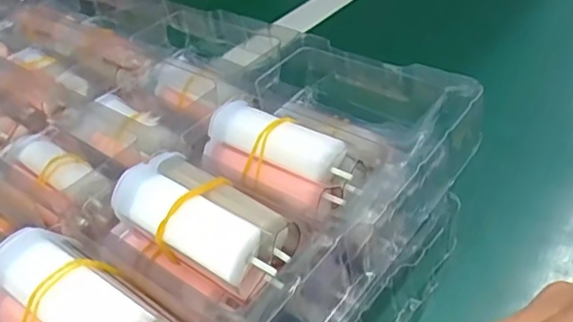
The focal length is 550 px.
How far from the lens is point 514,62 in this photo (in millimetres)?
1246

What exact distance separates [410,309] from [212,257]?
0.433 ft

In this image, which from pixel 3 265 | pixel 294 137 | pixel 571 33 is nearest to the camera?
pixel 3 265

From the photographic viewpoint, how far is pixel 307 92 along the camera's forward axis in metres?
0.307

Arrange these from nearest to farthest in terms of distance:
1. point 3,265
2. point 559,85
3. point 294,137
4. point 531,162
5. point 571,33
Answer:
point 3,265, point 294,137, point 571,33, point 559,85, point 531,162

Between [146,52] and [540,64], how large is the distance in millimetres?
1091

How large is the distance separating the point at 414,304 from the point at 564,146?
4.356 feet

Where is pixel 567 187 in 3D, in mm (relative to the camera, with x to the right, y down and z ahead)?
(784, 75, 1536)

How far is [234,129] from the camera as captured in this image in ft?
0.785

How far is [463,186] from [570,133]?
31.0 centimetres

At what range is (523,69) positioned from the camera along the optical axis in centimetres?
125.2

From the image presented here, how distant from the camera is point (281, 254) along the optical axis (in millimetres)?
198

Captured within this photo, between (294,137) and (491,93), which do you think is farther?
(491,93)

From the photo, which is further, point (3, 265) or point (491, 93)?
point (491, 93)

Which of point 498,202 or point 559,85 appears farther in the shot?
point 498,202

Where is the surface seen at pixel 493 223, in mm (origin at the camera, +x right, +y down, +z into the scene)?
(612, 185, 1632)

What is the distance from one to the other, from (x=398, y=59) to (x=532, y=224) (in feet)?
2.639

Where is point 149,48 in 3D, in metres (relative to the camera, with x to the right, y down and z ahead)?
(-0.098, -0.080, 0.393)

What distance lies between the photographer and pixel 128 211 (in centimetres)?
20.5

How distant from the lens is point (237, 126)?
239 mm

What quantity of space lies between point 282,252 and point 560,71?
1246 millimetres

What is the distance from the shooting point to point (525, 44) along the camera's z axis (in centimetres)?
119.4

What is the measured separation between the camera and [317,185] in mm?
215
